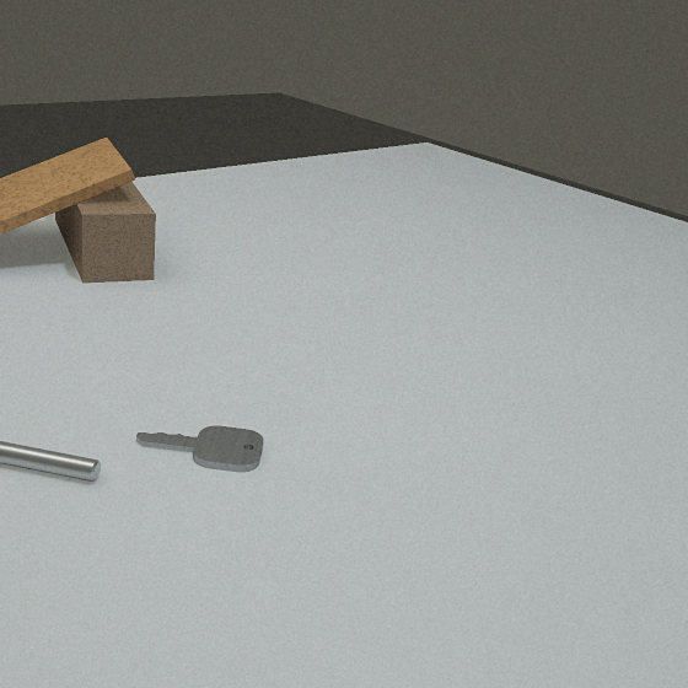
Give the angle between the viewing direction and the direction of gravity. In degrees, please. 65
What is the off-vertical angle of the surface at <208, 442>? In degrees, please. 90
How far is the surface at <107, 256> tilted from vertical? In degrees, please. 0
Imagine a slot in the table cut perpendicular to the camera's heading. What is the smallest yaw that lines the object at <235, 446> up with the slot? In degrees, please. 2
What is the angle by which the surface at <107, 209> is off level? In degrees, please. 2
